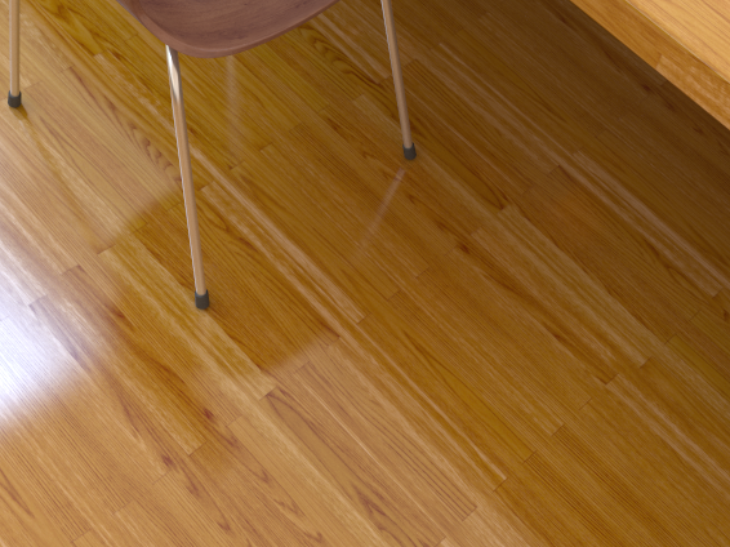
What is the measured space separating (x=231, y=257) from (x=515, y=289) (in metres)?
0.37

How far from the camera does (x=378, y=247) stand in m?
1.54

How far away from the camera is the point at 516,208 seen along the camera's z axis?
5.18 ft

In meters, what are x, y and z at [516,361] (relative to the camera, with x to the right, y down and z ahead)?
(0.19, 0.11, 1.46)

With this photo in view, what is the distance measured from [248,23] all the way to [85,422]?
514 mm

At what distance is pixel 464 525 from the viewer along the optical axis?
1.36m

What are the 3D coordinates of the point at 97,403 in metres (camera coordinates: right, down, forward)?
(-0.31, 0.15, 1.41)

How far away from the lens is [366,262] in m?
1.52

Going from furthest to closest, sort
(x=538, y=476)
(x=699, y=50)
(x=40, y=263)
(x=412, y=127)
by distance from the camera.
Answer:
(x=412, y=127) > (x=40, y=263) > (x=538, y=476) > (x=699, y=50)

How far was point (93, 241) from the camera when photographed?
4.97 feet

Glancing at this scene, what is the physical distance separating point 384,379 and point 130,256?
37 centimetres

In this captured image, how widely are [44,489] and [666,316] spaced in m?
0.80

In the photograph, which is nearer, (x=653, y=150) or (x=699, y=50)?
(x=699, y=50)

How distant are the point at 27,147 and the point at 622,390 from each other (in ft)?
2.80

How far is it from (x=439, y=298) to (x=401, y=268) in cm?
6

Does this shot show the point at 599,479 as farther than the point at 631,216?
No

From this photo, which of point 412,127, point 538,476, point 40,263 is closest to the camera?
point 538,476

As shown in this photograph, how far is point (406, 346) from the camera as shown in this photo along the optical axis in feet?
4.81

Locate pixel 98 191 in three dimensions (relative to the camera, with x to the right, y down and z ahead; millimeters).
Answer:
(-350, -110, 1554)

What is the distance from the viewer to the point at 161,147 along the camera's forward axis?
5.23 feet

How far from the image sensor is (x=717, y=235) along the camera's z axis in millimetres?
1576

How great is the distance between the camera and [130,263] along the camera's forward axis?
1503 millimetres

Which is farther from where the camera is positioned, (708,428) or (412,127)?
(412,127)
